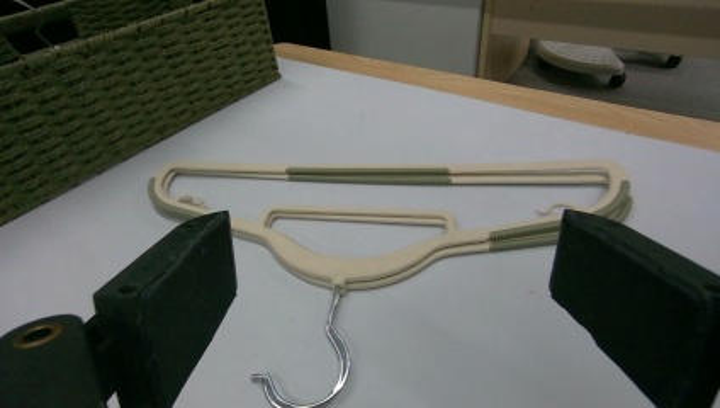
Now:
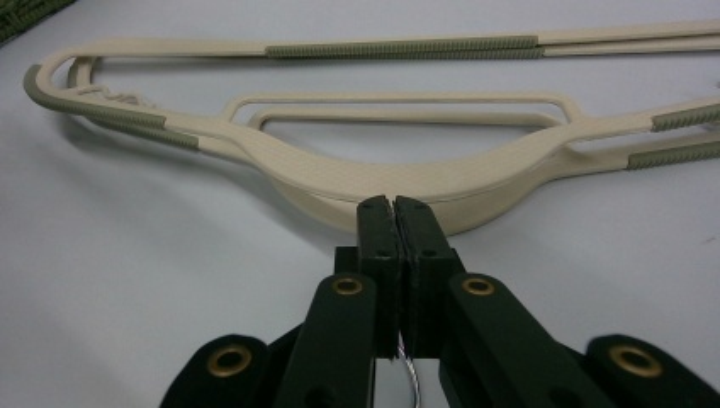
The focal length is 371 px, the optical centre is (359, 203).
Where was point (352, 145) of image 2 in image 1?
[326, 233]
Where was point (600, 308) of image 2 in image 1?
[459, 329]
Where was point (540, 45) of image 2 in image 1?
[452, 174]
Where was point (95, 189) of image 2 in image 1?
hidden
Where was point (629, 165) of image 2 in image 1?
[490, 249]
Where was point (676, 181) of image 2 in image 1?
[517, 259]
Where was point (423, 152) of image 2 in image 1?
[369, 239]
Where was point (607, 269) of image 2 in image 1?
[467, 308]
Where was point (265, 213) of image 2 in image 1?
[267, 271]
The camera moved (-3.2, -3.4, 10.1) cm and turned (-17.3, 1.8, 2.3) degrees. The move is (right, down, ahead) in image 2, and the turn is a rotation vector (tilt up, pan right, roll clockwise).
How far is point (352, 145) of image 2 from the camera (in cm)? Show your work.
In image 1: (326, 233)
Lens distortion: small
With the camera's turn undone = (326, 233) rotated by (17.3, -1.8, -2.3) degrees = (312, 121)
Shift in x = 312 - 352 = -40 px
Pixels from centre = 312 - 359 = -47 px
Depth = (focal length * move right - pixels from centre * move ahead) / shift = (371 * (-3.2) - (-47) * 10.1) / (-40) = (-1187.2 - (-474.7)) / (-40) = -712.5 / (-40) = 17.8 cm
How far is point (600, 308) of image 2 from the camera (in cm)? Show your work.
In image 1: (459, 329)
Lens distortion: small
With the camera's turn undone = (459, 329) rotated by (17.3, -1.8, -2.3) degrees = (444, 208)
Shift in x = 444 - 600 = -156 px
Pixels from centre = 444 - 359 = 85 px
Depth = (focal length * move right - pixels from centre * move ahead) / shift = (371 * (-3.2) - 85 * 10.1) / (-156) = (-1187.2 - 858.5) / (-156) = -2045.7 / (-156) = 13.1 cm
